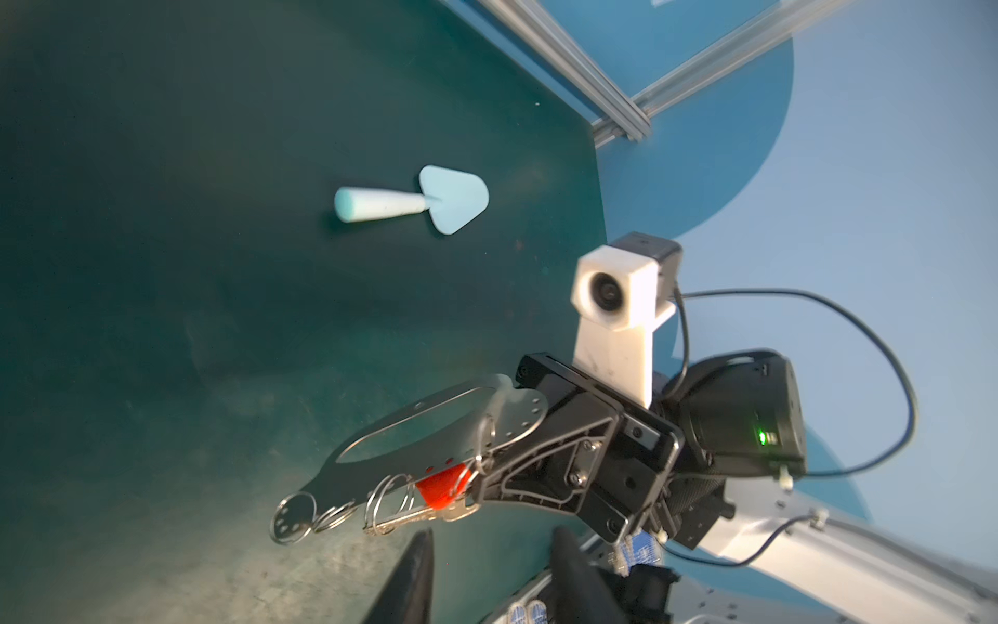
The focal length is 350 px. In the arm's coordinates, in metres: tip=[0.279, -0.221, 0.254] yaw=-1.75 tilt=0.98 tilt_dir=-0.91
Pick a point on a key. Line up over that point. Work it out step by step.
Key: at (427, 516)
Where the gripper would land: (349, 498)
Offset right in the image ≈ 0.026 m
Offset up in the image ≈ -0.008 m
Image right, in the arm's axes = (cos(yaw), sin(yaw)) = (cos(-1.75), sin(-1.75)) = (-0.178, -0.984)
Image up, in the arm's axes = (-sin(yaw), cos(yaw)) = (0.984, -0.178)
Move = offset right · image right + offset up · image up = 0.026 · (-0.178, -0.984) + (-0.008) · (0.984, -0.178) = (-0.013, -0.024) m
Target = tip + move = (0.279, -0.221) + (-0.013, -0.024) = (0.266, -0.245) m
Distance to move = √((-0.013)² + (-0.024)²) = 0.027 m
Lined up to begin with (within 0.02 m)? 0.027 ≥ 0.02, so no
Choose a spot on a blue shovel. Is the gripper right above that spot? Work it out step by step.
Blue shovel: at (454, 200)
Where the gripper would land: (349, 498)
Offset right in the image ≈ 0.163 m
Offset up in the image ≈ 0.268 m
Image right, in the arm's axes = (cos(yaw), sin(yaw)) = (cos(-1.75), sin(-1.75)) = (-0.178, -0.984)
Image up, in the arm's axes = (-sin(yaw), cos(yaw)) = (0.984, -0.178)
Move = offset right · image right + offset up · image up = 0.163 · (-0.178, -0.984) + 0.268 · (0.984, -0.178) = (0.235, -0.208) m
Target = tip + move = (0.279, -0.221) + (0.235, -0.208) = (0.514, -0.429) m
Distance to move = √(0.235² + (-0.208)²) = 0.314 m
Lined up (within 0.02 m)? 0.314 ≥ 0.02, so no
